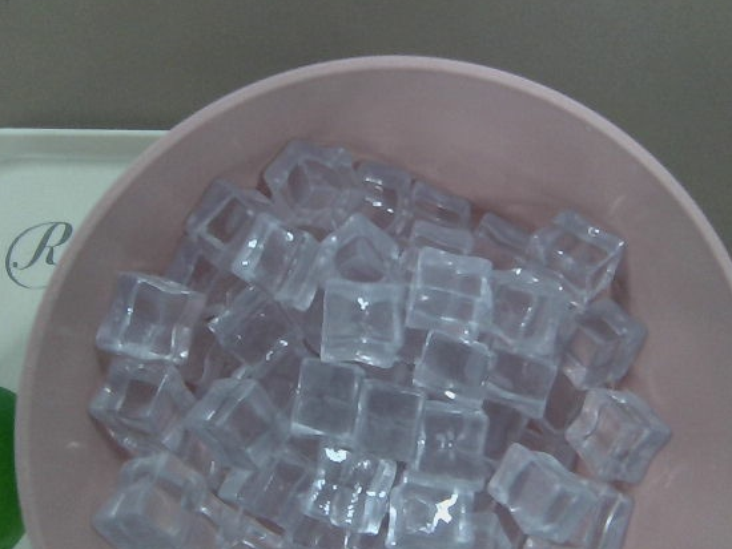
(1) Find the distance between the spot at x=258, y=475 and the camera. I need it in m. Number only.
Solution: 0.199
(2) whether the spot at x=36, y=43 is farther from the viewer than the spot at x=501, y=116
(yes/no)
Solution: yes
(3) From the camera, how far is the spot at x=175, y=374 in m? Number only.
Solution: 0.193
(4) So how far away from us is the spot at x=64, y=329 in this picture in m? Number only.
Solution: 0.166
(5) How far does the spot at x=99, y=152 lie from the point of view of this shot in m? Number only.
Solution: 0.257
